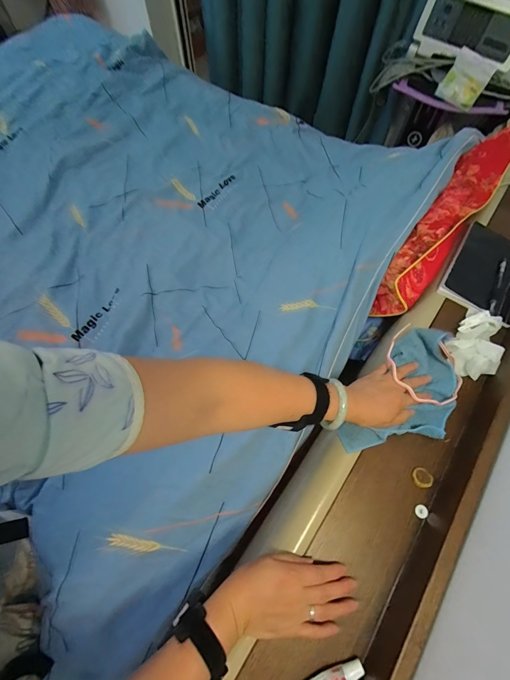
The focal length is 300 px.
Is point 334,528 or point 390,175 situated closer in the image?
point 334,528

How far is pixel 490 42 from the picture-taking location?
38.19 inches

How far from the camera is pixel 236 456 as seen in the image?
0.573 metres

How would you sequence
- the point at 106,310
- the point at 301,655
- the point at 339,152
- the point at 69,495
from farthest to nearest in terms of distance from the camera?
the point at 339,152 > the point at 106,310 > the point at 69,495 > the point at 301,655

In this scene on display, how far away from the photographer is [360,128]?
4.627 ft

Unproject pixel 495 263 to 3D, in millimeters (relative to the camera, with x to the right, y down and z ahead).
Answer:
(463, -148, 561)

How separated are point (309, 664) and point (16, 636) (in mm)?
525

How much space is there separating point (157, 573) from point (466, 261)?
2.642ft

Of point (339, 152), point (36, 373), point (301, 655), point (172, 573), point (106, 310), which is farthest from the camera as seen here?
point (339, 152)

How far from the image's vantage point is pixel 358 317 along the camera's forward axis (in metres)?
0.657

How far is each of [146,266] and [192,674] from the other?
845mm

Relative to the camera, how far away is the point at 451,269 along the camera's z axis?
55.3cm

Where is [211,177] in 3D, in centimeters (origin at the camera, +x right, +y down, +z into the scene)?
(-14.8, -55.8, 106.4)

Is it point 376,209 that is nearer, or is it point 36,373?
point 36,373

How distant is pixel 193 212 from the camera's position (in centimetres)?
100.1

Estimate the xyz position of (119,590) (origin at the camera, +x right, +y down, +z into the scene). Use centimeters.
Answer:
(-23.2, 43.2, 51.0)

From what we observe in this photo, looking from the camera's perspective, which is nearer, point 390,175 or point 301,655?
point 301,655

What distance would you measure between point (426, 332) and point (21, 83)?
5.481ft

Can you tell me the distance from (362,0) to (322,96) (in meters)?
0.355

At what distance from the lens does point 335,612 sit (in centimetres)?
34.2

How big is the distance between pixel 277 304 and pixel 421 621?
606mm

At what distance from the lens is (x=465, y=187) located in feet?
2.249

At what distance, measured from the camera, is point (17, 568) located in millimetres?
560
